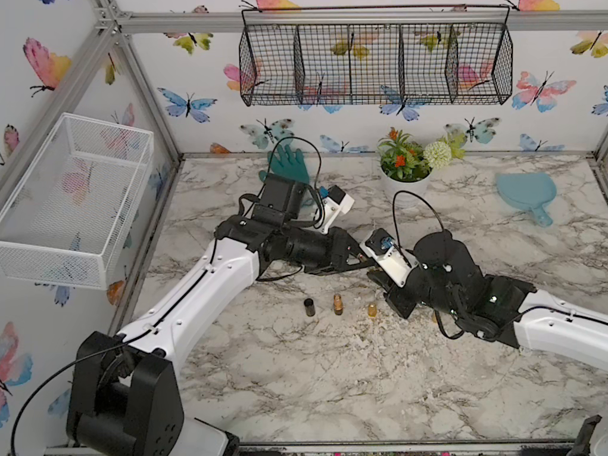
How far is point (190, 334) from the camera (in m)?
0.479
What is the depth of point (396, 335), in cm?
91.4
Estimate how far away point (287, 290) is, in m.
0.979
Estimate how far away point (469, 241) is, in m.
1.052
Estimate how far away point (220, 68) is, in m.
1.064
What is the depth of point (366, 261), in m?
0.756
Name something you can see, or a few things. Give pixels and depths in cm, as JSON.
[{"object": "artificial flower plant", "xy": [401, 158], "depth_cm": 100.3}]
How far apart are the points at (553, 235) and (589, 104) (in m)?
0.366
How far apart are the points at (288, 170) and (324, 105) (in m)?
0.197
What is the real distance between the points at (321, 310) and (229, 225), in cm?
40.7
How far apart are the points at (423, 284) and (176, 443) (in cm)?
36.8
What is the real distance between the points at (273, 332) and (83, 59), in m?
0.646
